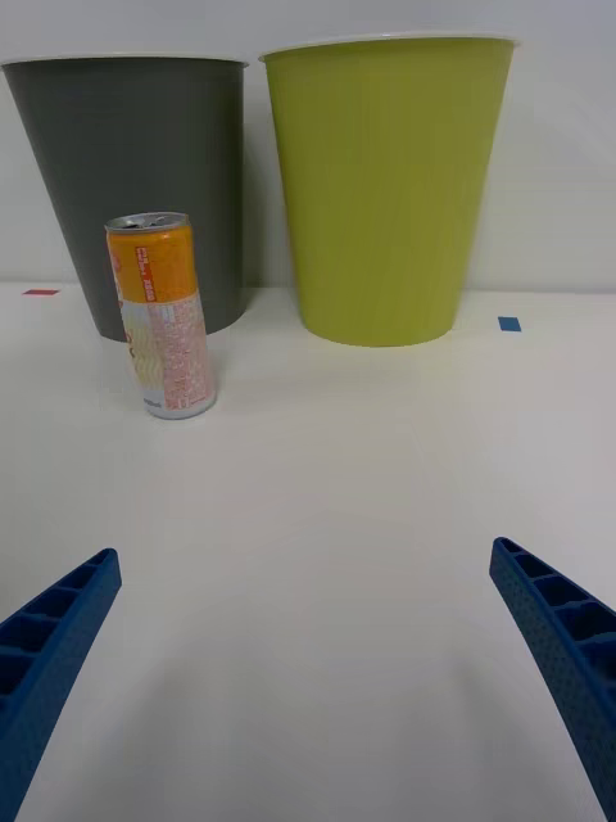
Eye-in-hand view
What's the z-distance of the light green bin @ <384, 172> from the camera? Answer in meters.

The camera is 0.379 meters from the light green bin @ <384, 172>.

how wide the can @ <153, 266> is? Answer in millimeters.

My estimate is 52 millimeters.

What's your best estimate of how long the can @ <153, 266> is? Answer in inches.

5.5 inches or so.

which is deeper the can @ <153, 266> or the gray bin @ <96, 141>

That's the gray bin.

